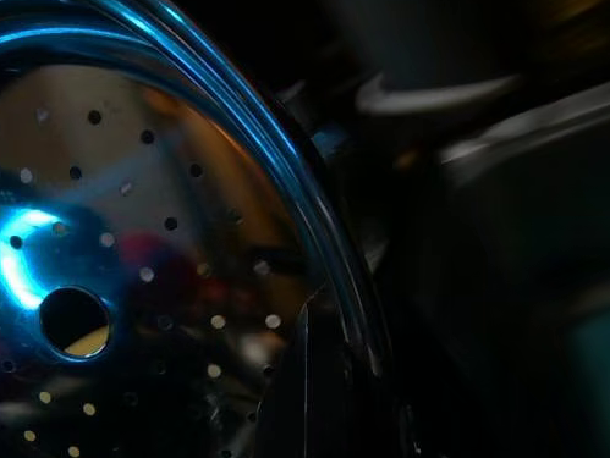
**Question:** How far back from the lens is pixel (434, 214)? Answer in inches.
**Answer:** It's about 14.6 in away.

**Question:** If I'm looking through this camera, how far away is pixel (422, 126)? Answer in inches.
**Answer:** 15.7 in or so.

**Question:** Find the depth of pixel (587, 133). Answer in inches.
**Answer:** About 13.5 in from the camera.

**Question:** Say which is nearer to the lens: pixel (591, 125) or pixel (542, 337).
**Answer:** Pixel (591, 125), I think.

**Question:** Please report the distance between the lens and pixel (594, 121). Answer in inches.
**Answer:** I'd say 13.4 in.

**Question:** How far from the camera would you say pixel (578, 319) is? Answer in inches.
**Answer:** Around 15.8 in.

